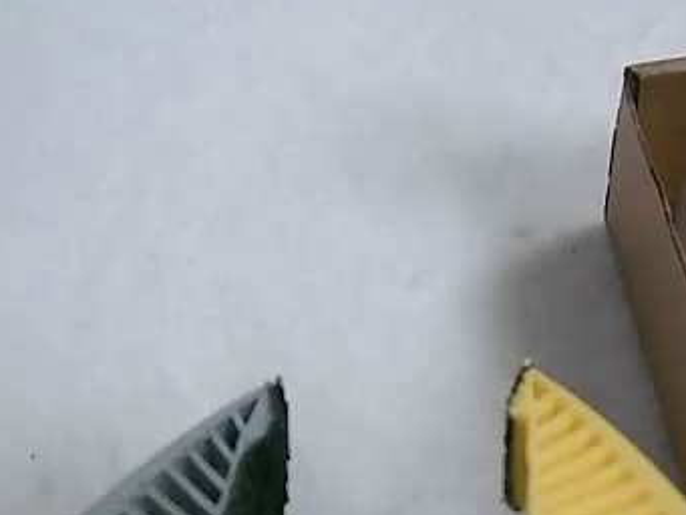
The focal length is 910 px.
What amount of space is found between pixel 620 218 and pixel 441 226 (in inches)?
2.02

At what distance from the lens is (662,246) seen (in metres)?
0.198

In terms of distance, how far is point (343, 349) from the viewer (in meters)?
0.240

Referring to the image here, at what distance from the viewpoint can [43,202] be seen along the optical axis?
28.6cm

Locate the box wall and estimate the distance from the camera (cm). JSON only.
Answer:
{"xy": [650, 260], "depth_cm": 21.1}

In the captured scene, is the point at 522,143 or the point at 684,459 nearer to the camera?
the point at 684,459

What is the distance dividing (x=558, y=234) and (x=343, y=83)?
9.3 cm

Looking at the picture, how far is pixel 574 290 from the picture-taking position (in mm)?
246

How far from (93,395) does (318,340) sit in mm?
61

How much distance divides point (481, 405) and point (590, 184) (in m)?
0.081

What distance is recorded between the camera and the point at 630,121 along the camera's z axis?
7.99 inches

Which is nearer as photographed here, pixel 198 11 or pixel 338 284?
pixel 338 284

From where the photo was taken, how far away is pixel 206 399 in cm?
23.4

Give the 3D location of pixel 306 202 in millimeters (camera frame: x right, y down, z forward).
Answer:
(-11, -17, 273)

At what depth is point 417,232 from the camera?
10.32 inches

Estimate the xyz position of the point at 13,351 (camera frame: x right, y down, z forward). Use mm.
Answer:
(-91, 26, 253)

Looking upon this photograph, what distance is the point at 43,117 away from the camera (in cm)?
31.0

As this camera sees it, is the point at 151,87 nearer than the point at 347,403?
No
